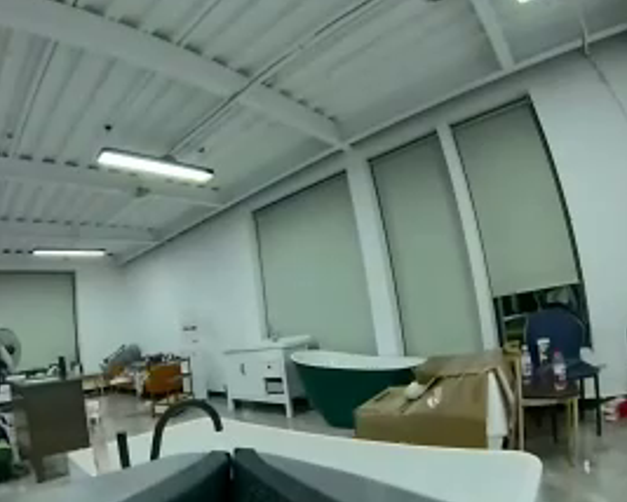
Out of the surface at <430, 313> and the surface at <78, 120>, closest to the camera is the surface at <78, 120>.
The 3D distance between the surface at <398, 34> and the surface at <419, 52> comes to 0.3 metres.
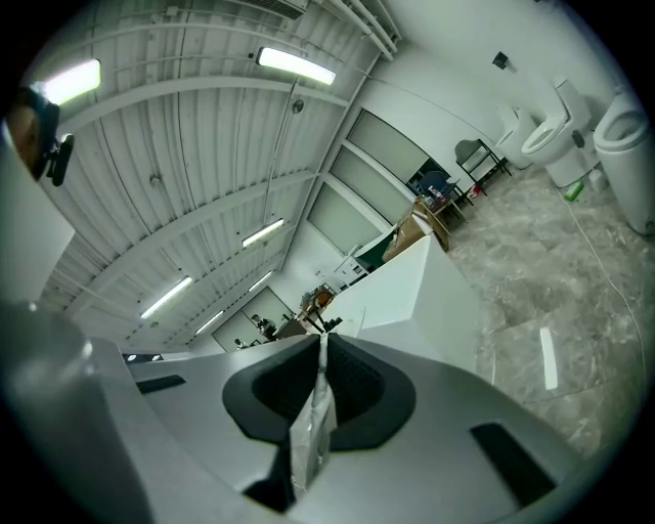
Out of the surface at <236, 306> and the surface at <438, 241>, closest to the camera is the surface at <438, 241>.
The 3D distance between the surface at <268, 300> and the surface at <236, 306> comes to 1.1 metres.
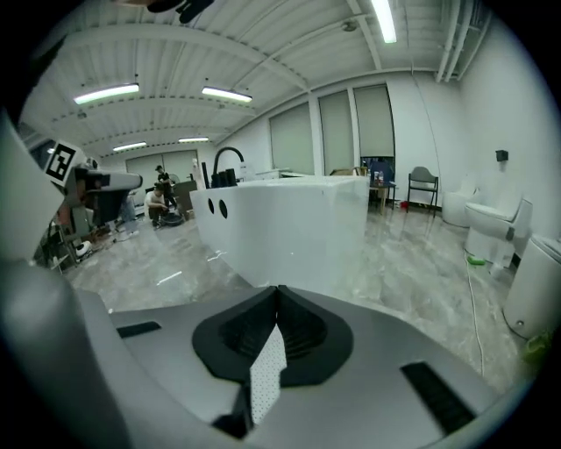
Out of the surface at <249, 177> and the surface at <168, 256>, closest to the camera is the surface at <168, 256>.
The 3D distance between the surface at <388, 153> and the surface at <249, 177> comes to 4.3 metres.
